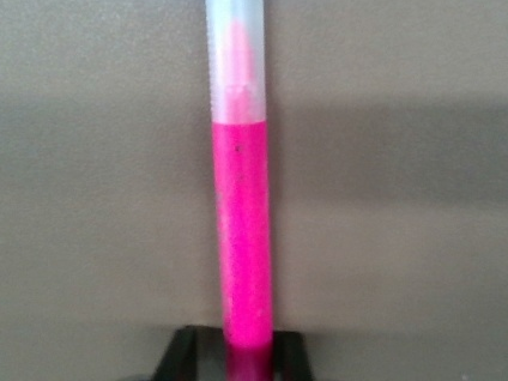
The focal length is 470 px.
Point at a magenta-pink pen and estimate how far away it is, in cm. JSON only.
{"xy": [235, 4], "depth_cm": 12.2}
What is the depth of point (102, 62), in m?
0.14
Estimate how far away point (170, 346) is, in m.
0.14
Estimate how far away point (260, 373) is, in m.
0.15
